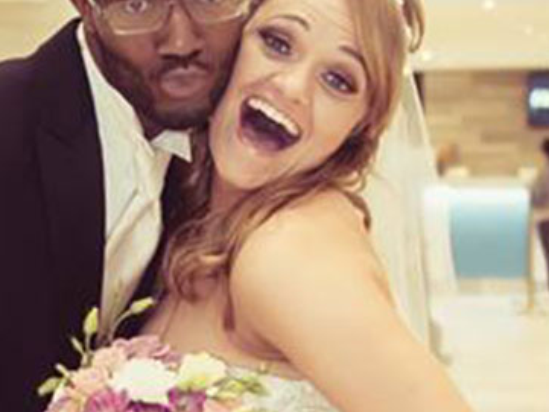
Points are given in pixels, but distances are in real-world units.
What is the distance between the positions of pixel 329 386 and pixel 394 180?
3.03ft

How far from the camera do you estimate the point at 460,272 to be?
21293 millimetres

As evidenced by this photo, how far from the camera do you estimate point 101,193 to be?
6.45 ft

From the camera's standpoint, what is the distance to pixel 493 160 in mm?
24951

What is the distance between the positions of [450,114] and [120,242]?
75.8ft

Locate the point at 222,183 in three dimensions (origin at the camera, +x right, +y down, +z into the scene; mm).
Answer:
(-67, -30, 2248)

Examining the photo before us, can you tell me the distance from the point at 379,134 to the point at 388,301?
0.30 m

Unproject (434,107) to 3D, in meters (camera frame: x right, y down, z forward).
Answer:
(2.33, -1.44, 25.03)

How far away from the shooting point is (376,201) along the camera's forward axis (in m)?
2.86

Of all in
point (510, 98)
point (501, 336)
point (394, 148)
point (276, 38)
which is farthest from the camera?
point (510, 98)

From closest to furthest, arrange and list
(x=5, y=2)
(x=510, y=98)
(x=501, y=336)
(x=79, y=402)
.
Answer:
(x=79, y=402), (x=5, y=2), (x=501, y=336), (x=510, y=98)

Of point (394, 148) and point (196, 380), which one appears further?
point (394, 148)

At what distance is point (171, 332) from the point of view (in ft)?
7.27

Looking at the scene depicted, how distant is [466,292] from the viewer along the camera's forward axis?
70.7 ft

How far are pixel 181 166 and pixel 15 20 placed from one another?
27.3 ft

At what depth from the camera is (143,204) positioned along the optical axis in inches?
80.8

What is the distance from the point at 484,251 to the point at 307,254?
1941 centimetres

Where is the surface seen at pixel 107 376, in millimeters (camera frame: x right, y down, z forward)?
(-185, 188, 1903)

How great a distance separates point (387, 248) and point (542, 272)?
1901cm

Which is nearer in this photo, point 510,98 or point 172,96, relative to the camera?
point 172,96

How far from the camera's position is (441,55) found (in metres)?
20.3

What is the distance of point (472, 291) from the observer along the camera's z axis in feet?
70.7

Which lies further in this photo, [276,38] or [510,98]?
[510,98]
